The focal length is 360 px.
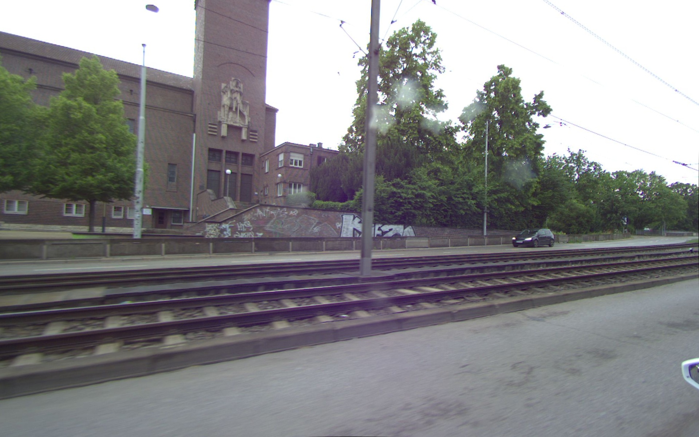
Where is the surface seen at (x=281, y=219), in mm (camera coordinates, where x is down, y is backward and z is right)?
(-98, -21957, -4351)

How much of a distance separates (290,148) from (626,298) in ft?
111

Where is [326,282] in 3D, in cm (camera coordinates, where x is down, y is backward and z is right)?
(134, -814, -58)

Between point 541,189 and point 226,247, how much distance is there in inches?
1197

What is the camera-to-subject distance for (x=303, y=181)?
38.4 metres

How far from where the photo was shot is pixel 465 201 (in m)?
29.8

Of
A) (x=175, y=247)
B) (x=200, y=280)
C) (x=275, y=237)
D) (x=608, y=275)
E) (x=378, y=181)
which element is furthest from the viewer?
(x=378, y=181)

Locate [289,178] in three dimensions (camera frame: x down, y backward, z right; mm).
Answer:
(-4319, -37588, -6509)

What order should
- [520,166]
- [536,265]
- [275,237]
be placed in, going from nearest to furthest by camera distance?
[536,265] < [275,237] < [520,166]

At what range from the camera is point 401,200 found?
2684 cm

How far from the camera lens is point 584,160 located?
2804 inches

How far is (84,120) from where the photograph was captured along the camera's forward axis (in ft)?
71.0

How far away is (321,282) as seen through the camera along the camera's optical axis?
805 centimetres

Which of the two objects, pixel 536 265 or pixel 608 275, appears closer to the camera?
pixel 608 275

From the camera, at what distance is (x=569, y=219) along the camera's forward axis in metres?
49.2

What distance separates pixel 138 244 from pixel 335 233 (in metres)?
10.3

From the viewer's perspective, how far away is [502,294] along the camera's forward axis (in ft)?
21.5

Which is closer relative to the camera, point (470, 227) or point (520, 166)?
point (470, 227)

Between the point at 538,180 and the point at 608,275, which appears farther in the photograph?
the point at 538,180

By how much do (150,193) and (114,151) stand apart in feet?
58.1

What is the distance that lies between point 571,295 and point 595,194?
7350 centimetres

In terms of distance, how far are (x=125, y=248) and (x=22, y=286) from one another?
34.4 ft

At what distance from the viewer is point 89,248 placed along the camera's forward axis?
15.3 metres
